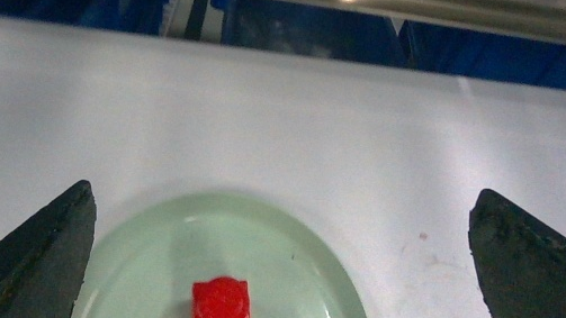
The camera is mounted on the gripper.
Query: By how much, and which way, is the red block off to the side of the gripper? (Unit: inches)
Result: About 0.8 inches left.
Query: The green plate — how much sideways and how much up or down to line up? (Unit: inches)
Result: 1.7 inches right and 6.8 inches down to line up with the green plate.
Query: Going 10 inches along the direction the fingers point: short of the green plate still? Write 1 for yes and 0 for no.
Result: 0
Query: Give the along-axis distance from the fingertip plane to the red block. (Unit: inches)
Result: Around 2.6 inches forward.
